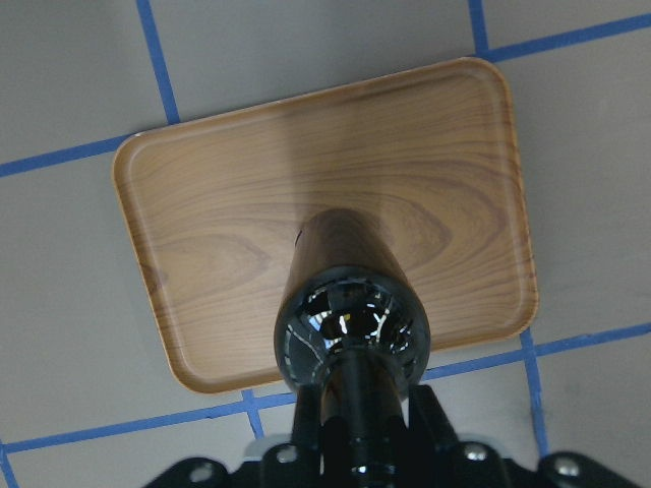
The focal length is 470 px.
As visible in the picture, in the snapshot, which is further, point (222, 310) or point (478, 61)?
point (222, 310)

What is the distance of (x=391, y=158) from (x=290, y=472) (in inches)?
11.43

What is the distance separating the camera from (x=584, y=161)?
0.367 metres

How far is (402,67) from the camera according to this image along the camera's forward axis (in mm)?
356

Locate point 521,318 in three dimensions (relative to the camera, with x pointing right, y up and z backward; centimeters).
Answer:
(15.6, -6.2, -38.3)

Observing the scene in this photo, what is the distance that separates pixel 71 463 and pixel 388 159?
0.394 meters

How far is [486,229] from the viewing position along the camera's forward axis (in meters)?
0.374

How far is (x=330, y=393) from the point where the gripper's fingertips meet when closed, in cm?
1.4

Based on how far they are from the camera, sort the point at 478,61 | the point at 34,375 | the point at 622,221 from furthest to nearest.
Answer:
the point at 34,375, the point at 622,221, the point at 478,61

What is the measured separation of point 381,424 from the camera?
14.0 cm

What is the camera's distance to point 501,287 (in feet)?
1.253

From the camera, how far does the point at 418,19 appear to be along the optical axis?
1.148ft

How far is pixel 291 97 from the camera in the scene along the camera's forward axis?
0.361m

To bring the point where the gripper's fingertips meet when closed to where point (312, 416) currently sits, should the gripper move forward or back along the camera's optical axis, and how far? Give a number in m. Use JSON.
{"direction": "back", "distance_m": 0.024}

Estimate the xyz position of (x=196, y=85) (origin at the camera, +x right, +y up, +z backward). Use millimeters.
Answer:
(-103, 121, -363)

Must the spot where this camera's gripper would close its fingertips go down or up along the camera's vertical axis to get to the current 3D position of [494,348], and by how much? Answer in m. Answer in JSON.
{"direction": "down", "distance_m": 0.030}

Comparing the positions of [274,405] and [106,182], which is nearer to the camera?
[106,182]

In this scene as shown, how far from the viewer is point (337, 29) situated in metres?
0.353

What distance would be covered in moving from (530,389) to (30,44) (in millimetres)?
493

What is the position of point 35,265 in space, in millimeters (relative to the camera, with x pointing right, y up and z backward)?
(-247, -19, -394)

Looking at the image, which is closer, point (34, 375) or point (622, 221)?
point (622, 221)

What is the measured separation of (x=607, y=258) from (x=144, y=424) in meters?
0.420

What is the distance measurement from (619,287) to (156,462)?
0.431 meters

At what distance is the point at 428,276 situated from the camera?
382 mm

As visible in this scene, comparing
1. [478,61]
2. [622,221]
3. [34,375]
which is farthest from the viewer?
[34,375]

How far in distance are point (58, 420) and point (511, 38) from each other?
49.7 centimetres

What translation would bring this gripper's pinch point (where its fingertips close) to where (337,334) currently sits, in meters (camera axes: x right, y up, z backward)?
(-0.009, 0.021, -0.031)
